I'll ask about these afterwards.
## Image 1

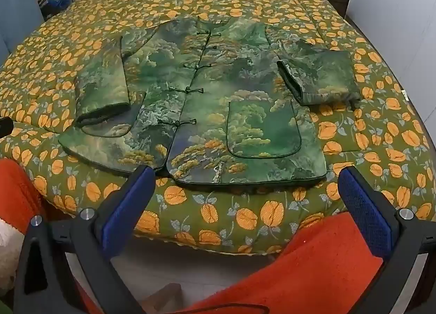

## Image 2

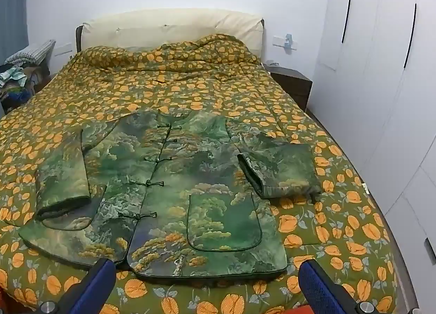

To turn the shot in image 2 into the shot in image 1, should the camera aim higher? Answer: No
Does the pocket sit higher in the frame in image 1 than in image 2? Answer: Yes
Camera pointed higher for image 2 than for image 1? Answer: Yes
